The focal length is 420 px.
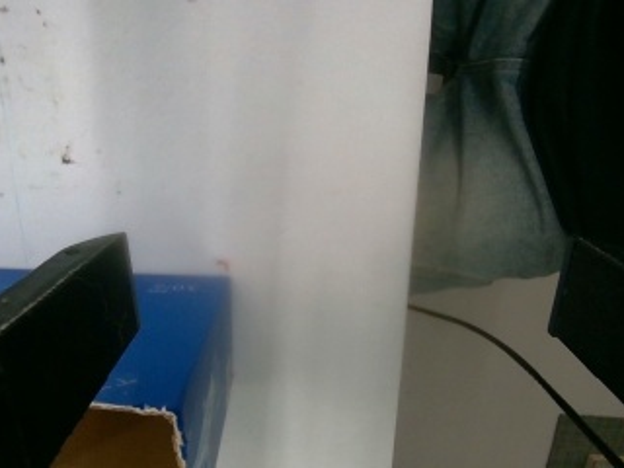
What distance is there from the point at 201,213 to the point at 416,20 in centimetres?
20.2

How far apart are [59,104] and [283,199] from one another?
171mm

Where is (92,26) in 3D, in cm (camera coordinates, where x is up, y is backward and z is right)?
(14.0, -27.7, -14.8)

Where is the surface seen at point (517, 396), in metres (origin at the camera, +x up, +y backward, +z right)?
(-0.395, -1.034, 0.498)

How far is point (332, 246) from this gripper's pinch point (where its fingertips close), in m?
0.209

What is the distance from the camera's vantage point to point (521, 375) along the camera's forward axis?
1018 mm

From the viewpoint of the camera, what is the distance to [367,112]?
11.81 inches

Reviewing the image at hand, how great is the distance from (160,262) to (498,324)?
86.9 centimetres

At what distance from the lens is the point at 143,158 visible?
0.983ft

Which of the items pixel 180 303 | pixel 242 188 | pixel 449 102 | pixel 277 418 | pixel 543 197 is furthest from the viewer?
pixel 449 102

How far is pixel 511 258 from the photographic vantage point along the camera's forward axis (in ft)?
1.364

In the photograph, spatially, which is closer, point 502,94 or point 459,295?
point 502,94

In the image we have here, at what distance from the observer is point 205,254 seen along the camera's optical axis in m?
0.319

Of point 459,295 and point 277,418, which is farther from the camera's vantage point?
point 459,295

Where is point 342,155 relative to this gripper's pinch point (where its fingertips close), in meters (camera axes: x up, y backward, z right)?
(0.064, -0.193, 0.015)

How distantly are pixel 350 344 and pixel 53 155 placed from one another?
0.869 feet

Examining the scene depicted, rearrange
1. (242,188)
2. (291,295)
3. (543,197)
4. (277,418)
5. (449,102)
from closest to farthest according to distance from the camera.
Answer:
(242,188), (291,295), (277,418), (543,197), (449,102)

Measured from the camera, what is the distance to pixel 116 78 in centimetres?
28.6

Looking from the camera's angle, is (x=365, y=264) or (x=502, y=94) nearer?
(x=365, y=264)

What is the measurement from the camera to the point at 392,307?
336 millimetres

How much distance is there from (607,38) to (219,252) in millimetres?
333

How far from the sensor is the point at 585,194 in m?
0.362

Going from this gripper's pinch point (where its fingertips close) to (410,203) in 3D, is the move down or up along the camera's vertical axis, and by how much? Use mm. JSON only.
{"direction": "up", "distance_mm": 29}

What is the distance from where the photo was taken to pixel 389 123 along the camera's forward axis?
0.303 meters

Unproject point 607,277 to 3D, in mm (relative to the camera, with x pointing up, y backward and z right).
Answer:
(-8, -77, 53)

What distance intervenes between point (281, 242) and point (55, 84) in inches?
7.61

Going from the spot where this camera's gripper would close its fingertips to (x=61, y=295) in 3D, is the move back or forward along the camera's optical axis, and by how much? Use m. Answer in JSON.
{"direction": "back", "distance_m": 0.045}
